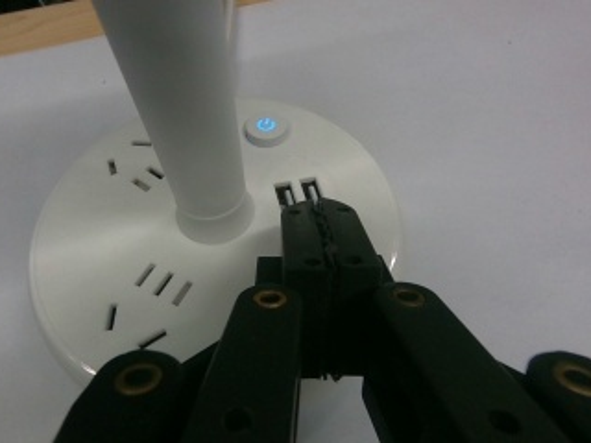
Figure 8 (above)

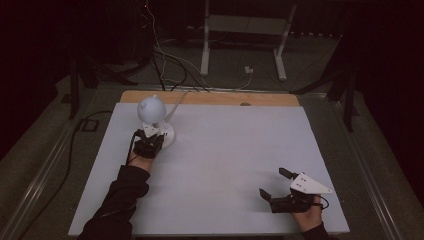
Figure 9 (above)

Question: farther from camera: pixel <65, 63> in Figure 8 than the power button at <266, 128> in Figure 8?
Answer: yes

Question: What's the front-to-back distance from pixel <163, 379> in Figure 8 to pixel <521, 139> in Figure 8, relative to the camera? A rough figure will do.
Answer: about 0.13 metres

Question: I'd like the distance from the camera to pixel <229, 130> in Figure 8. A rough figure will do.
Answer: about 0.09 metres

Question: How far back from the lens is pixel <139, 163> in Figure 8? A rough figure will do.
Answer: about 0.14 metres

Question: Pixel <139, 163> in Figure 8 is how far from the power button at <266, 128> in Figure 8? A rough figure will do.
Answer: about 0.05 metres

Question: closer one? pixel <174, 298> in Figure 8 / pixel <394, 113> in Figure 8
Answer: pixel <174, 298> in Figure 8

